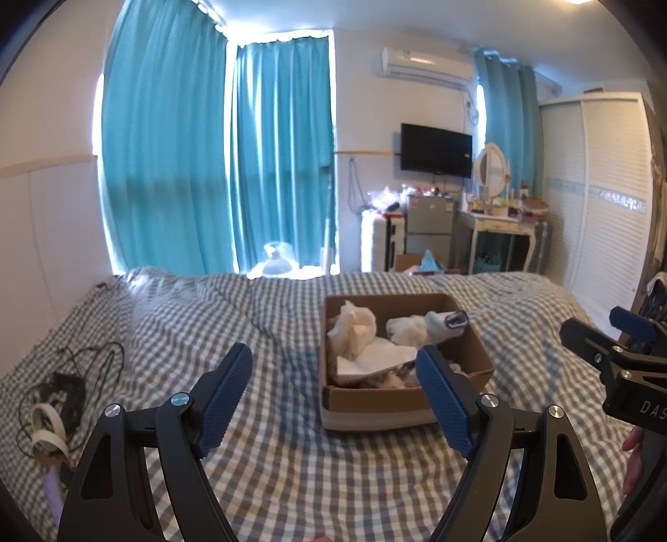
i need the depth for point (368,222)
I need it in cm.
About 200.2 centimeters

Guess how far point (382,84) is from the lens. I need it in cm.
About 175.3 centimeters

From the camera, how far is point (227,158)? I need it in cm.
About 197.5 centimeters

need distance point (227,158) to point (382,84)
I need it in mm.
About 1531 millimeters

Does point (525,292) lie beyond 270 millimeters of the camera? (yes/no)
Yes

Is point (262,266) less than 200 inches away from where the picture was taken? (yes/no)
Yes

